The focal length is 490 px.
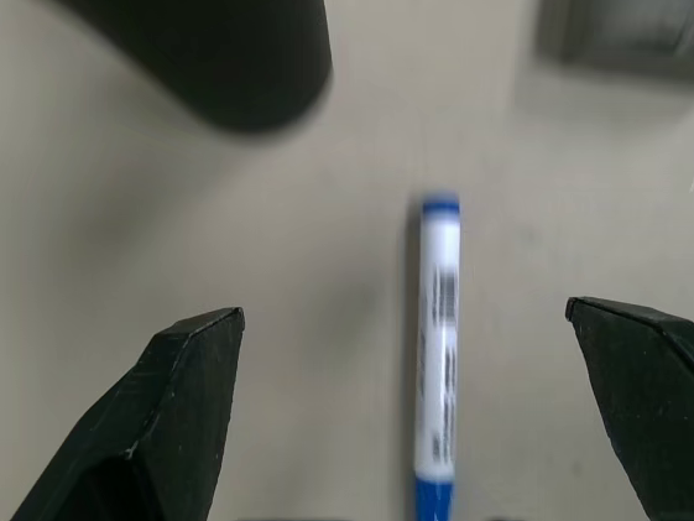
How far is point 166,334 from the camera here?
80mm

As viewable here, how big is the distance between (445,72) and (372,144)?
0.126 ft

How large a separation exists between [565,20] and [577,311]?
0.126 meters

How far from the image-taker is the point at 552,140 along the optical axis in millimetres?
178

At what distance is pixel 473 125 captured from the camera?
0.181 m

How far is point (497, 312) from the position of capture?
176 millimetres

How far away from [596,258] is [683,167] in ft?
0.150

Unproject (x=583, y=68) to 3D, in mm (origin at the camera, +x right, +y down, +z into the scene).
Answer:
(87, -71, 176)

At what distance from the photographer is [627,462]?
8.1 centimetres

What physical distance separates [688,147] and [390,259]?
4.54 inches

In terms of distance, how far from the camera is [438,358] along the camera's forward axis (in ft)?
0.544

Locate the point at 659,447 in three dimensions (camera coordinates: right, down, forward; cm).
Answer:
(4.8, 2.9, 7.3)

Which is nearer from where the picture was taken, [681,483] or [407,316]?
[681,483]

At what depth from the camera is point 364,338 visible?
180 mm

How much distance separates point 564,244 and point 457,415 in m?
0.073

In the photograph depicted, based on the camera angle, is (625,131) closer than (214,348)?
No

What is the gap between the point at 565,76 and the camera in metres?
0.177

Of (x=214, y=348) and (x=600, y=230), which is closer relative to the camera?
(x=214, y=348)

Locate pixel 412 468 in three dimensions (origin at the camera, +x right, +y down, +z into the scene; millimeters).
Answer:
(24, 75, 173)

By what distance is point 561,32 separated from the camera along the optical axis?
6.82 inches

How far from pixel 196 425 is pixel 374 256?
0.117m
